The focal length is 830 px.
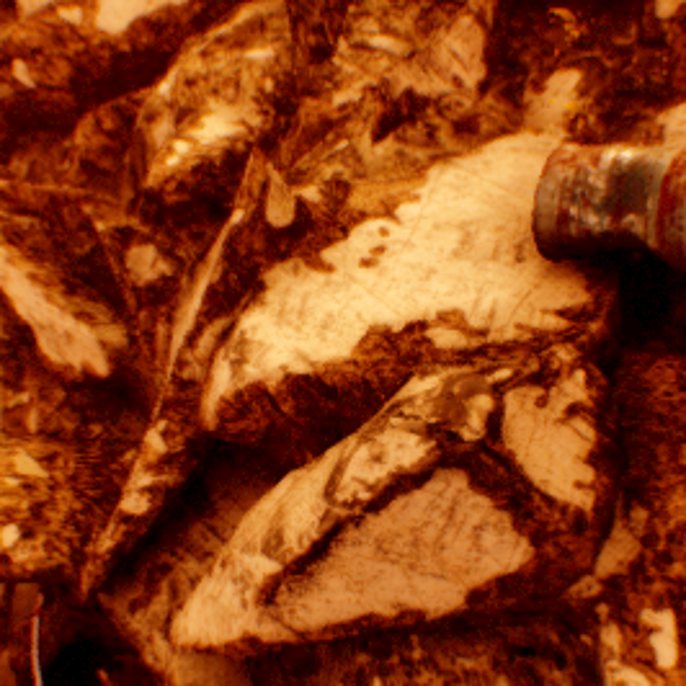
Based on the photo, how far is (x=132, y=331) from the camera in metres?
5.20

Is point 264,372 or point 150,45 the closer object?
point 264,372

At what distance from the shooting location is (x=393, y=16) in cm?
577

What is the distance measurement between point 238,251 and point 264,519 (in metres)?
1.43

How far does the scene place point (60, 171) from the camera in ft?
20.5

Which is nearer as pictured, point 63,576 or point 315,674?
point 315,674

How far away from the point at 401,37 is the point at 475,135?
976 mm

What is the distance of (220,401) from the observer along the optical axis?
3670mm

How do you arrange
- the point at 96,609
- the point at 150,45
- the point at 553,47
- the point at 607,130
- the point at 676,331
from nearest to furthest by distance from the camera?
the point at 676,331, the point at 96,609, the point at 607,130, the point at 553,47, the point at 150,45

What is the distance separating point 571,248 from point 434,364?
0.92 meters

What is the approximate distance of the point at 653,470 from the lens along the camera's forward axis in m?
3.46

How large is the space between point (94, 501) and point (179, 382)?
1.00 meters

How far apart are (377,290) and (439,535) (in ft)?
4.37

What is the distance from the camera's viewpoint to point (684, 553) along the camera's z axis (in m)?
3.22

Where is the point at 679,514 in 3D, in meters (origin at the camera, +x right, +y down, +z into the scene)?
(1.38, 0.71, 3.30)

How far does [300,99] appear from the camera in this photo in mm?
5431

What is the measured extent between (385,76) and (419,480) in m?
2.96

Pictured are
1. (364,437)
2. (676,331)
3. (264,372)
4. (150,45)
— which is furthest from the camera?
(150,45)

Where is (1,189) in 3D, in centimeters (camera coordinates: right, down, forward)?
(-236, -103, 588)

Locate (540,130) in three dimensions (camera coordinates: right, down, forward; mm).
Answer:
(1199, -1257, 5119)

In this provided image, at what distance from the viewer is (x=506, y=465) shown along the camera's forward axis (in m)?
3.01

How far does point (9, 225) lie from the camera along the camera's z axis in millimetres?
5819
